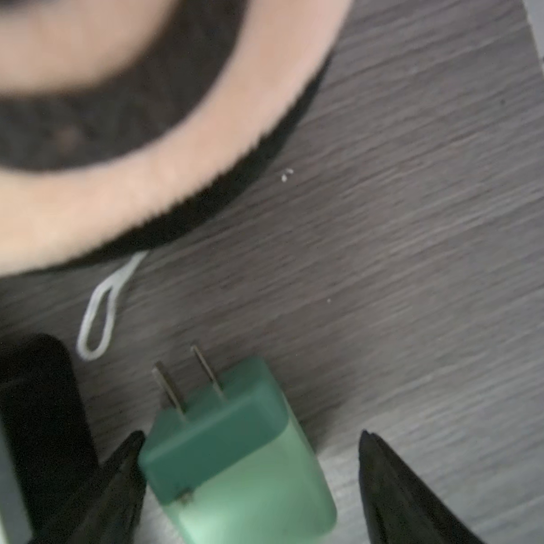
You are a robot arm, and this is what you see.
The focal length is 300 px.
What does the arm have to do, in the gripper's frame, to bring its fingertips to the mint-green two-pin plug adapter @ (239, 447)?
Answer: left 6 mm; up 13 mm; back 9 mm
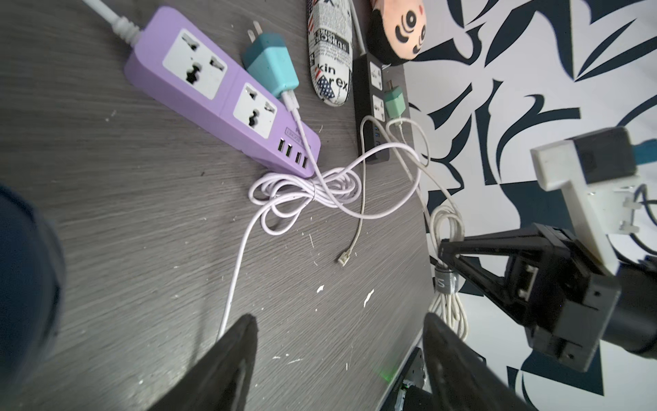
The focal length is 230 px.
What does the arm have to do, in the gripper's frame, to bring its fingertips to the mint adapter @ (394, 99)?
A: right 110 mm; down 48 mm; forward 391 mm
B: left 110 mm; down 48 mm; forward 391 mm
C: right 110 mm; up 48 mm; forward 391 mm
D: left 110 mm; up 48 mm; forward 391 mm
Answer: C
